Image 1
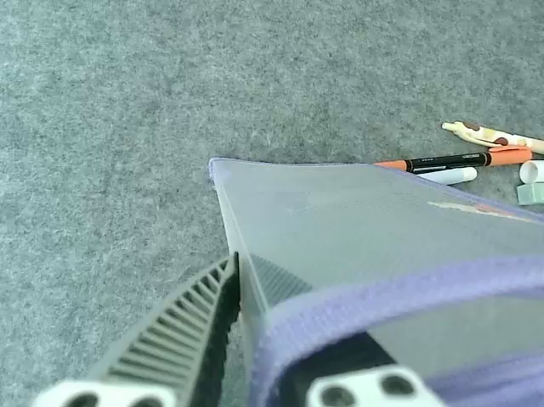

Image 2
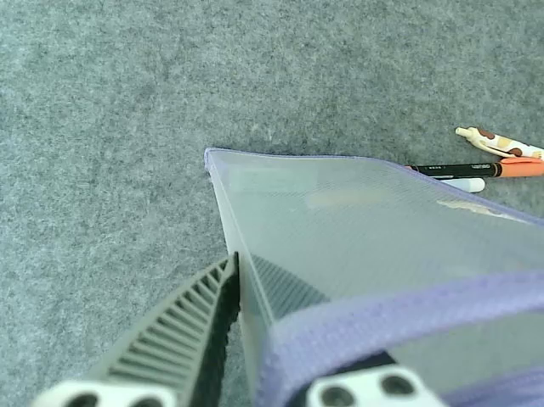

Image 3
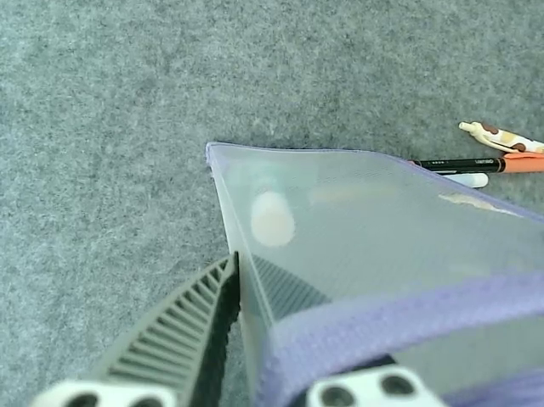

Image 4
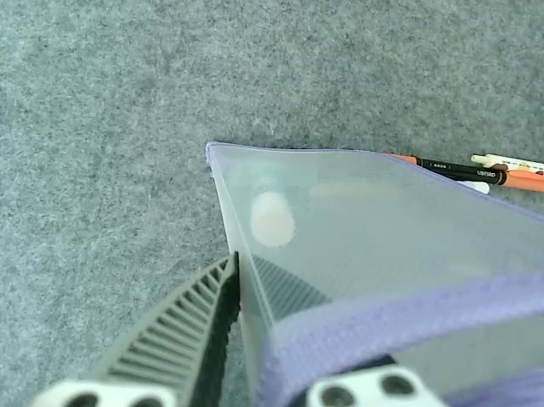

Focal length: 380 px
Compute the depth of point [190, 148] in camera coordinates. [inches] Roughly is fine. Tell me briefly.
Estimated at 9 in.

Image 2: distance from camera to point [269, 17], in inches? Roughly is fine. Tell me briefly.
Around 10 in.

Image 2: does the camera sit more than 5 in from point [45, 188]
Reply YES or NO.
YES.

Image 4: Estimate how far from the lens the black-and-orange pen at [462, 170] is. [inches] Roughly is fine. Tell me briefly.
10 in from the camera.

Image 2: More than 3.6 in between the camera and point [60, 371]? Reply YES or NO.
YES.

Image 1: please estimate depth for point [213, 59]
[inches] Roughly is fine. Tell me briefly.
10 in, roughly.

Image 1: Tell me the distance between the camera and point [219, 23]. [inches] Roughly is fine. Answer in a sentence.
I'd estimate 11 in.

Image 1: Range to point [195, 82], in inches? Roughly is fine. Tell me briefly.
10 in from the camera.

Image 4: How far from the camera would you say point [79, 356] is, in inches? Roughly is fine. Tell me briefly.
9 in, roughly.

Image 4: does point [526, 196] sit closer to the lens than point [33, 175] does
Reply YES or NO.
NO.

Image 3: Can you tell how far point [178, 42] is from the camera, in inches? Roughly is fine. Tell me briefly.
9 in from the camera.

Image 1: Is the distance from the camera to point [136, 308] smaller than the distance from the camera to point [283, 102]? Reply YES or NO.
YES.

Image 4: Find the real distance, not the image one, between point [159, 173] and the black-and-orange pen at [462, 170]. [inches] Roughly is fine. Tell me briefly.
Around 7 in.

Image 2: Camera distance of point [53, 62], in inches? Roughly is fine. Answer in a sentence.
The depth is 9 in.

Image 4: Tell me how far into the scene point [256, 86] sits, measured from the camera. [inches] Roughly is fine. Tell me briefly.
Around 9 in.

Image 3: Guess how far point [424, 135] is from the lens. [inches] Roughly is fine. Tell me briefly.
Depth: 10 in.

